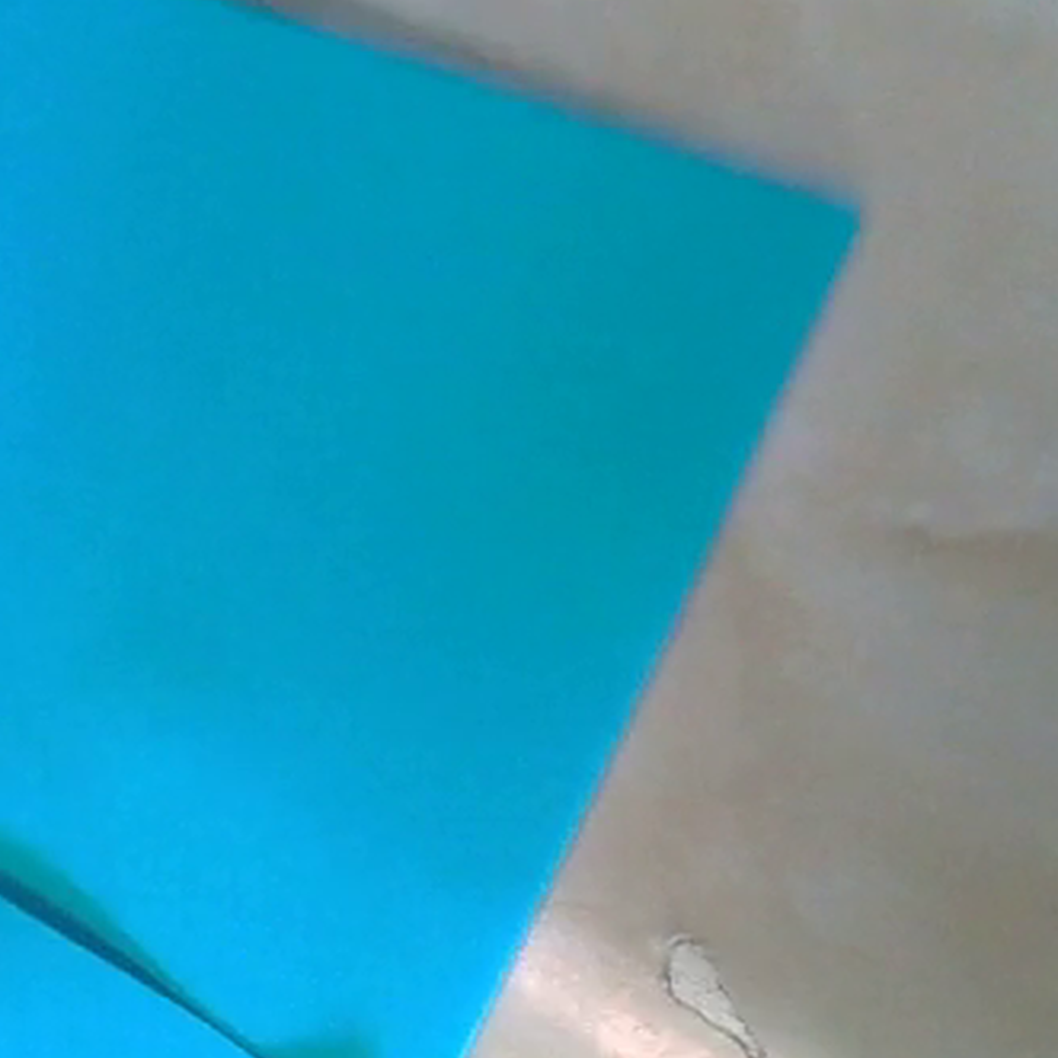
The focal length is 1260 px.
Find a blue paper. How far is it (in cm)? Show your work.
Position in the image: (279, 401)
Endpoints: (94, 956), (397, 60)
Apparent span = √((397 − 94)² + (956 − 60)²) = 946 px
Physical span ≈ 9.8 cm
Distance = focal length × physical span ÷ apparent span = 1260 × 9.8 ÷ 946 = 13.1 cm
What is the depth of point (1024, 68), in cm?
9.5
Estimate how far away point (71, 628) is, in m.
0.135
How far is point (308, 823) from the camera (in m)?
0.131
